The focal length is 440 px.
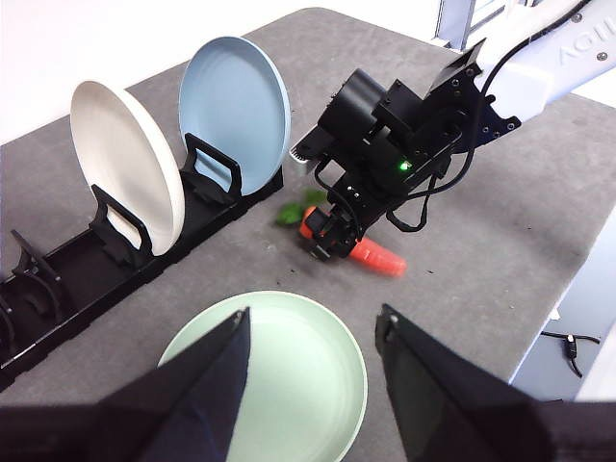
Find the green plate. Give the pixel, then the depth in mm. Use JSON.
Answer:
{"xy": [288, 375], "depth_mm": 431}

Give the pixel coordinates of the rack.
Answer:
[68,285]

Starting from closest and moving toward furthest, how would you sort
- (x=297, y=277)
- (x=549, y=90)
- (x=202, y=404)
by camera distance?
(x=202, y=404) → (x=549, y=90) → (x=297, y=277)

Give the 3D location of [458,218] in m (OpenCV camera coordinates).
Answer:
(0.193, -0.017, 0.590)

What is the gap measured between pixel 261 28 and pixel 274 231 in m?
0.630

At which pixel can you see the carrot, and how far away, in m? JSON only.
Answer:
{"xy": [373, 258], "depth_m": 0.518}

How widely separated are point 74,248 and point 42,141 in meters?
0.285

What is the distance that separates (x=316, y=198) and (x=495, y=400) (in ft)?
1.732

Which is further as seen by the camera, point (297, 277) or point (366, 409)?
point (297, 277)

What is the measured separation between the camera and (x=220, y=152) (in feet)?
1.864

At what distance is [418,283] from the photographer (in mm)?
519

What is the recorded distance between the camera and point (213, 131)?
611 mm

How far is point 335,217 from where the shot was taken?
0.474 metres

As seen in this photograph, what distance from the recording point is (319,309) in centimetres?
45.2

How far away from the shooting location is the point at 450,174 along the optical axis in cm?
65.0

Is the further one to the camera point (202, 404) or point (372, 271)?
point (372, 271)

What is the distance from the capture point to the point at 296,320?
1.532 ft

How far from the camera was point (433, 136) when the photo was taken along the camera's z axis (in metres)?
0.371

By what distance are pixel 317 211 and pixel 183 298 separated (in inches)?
7.30

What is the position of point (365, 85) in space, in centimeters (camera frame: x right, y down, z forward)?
(4.3, -12.6, 37.7)
